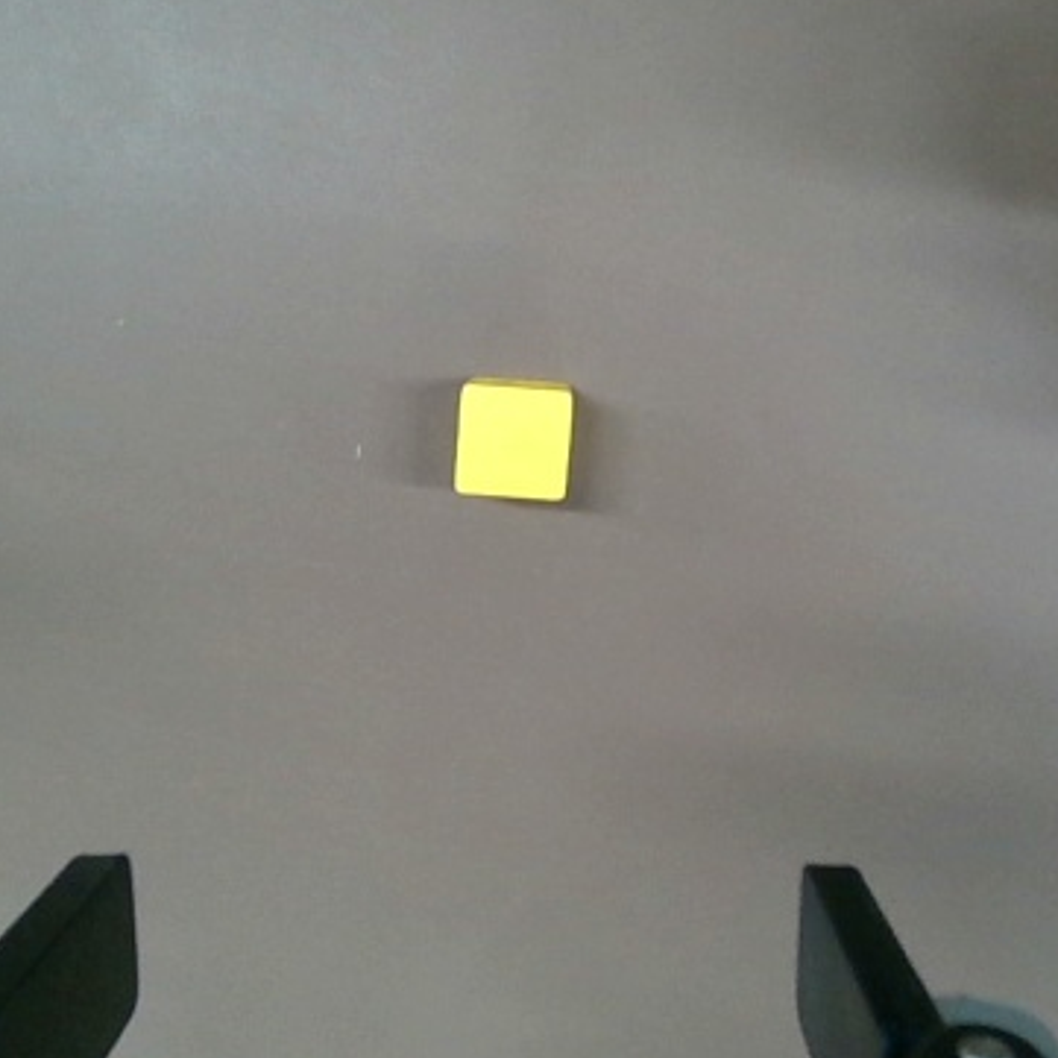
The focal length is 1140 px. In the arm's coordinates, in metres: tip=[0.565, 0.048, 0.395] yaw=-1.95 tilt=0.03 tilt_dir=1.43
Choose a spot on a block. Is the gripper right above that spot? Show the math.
Block: at (517, 423)
Where the gripper would land: (548, 501)
Gap right in the picture ≈ -0.012 m
Gap up in the picture ≈ 0.043 m
Picture right, in the arm's axes = (cos(yaw), sin(yaw)) = (cos(-1.95), sin(-1.95)) = (-0.370, -0.929)
Picture up, in the arm's axes = (-sin(yaw), cos(yaw)) = (0.929, -0.370)
Move = gap right × picture right + gap up × picture up = -0.012 × (-0.370, -0.929) + 0.043 × (0.929, -0.370) = (0.044, -0.005) m
New position = tip + move = (0.565, 0.048) + (0.044, -0.005) = (0.609, 0.043) m
Length of the move = √(0.044² + (-0.005)²) = 0.044 m
Lined up (within 0.02 m)? 0.044 ≥ 0.02, so no
